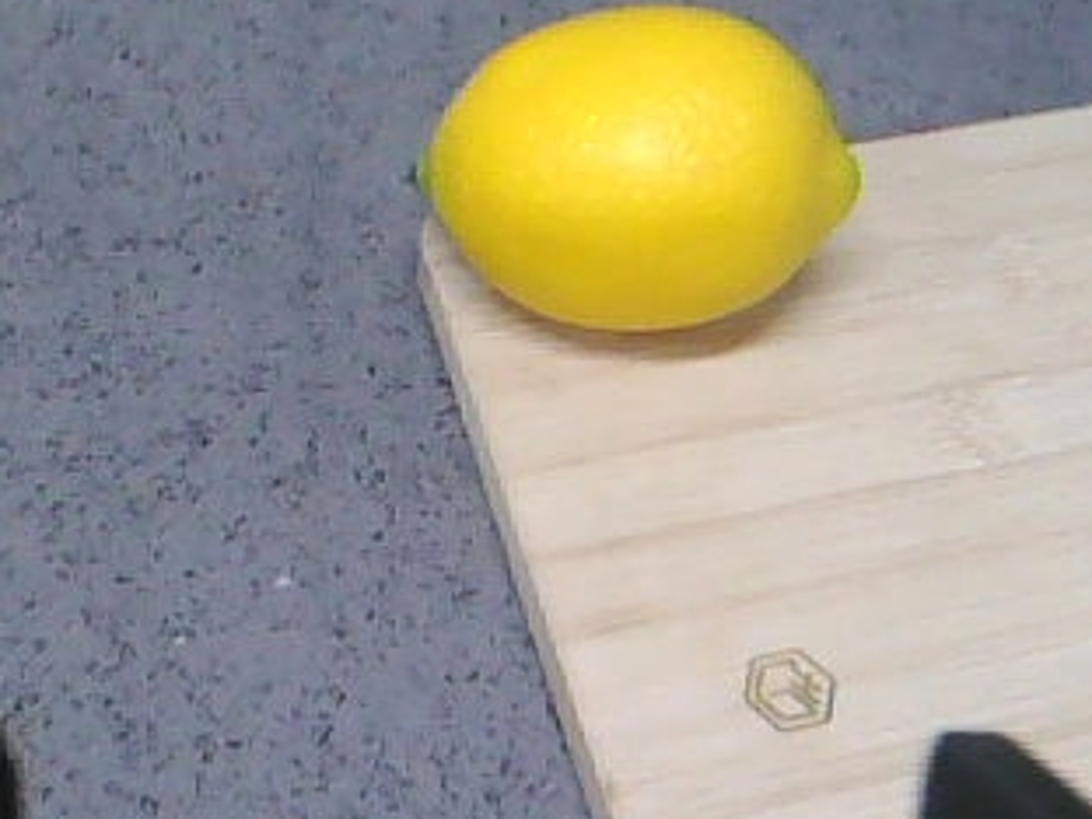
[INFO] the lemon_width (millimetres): 79
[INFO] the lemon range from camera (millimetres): 334
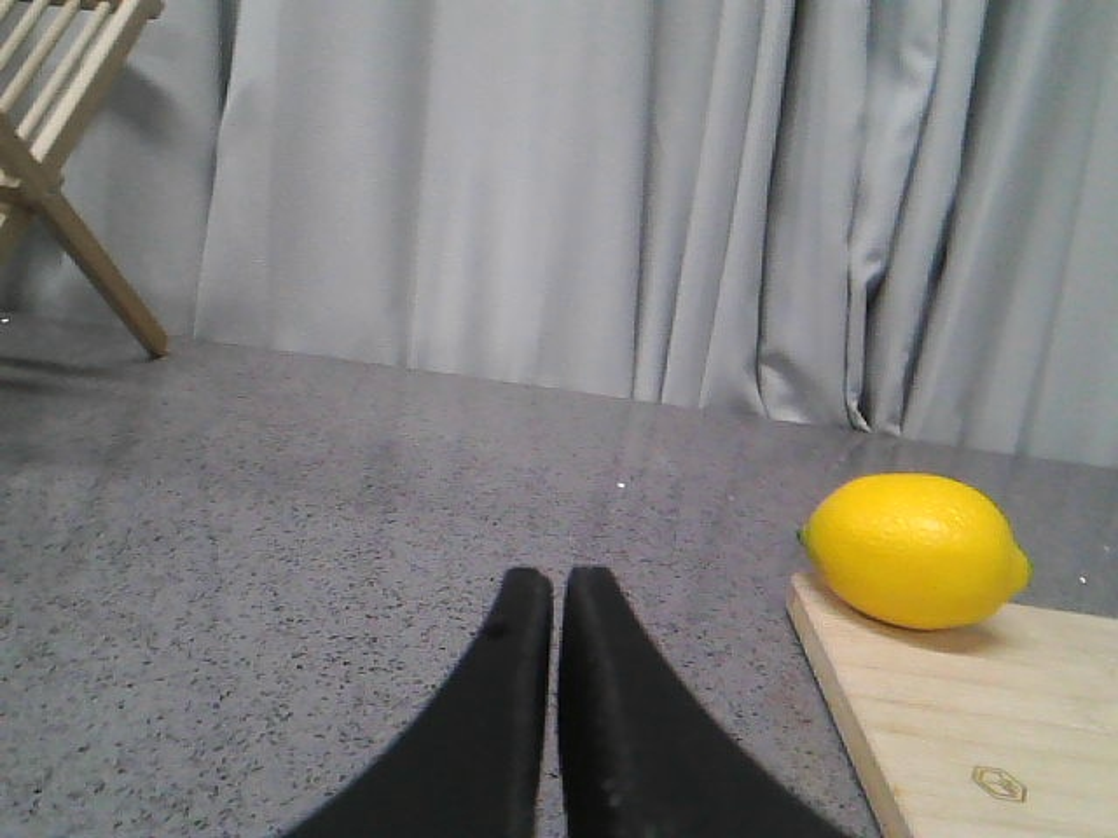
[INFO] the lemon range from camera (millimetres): 357
